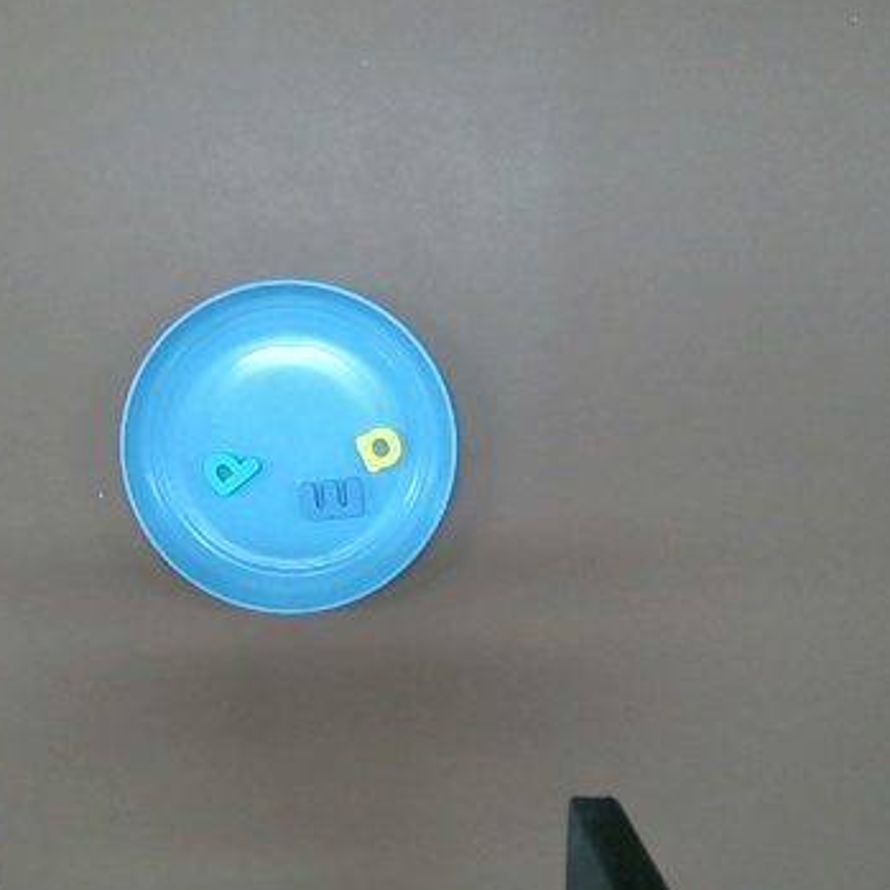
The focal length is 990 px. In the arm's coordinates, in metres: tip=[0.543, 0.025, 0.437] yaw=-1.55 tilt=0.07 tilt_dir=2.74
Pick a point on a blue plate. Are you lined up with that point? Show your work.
Blue plate: at (291, 434)
Spot straight below the gripper: (345, 443)
Offset right in the picture ≈ -0.032 m
Offset up in the picture ≈ 0.006 m
Picture right, in the arm's axes = (cos(yaw), sin(yaw)) = (cos(-1.55), sin(-1.55)) = (0.021, -1.000)
Picture up, in the arm's axes = (-sin(yaw), cos(yaw)) = (1.000, 0.021)
Move = offset right · picture right + offset up · picture up = -0.032 · (0.021, -1.000) + 0.006 · (1.000, 0.021) = (0.005, 0.032) m
Target = tip + move = (0.543, 0.025) + (0.005, 0.032) = (0.548, 0.057) m
Length of the move = √(0.005² + 0.032²) = 0.032 m
Lined up (within 0.02 m)? 0.032 ≥ 0.02, so no
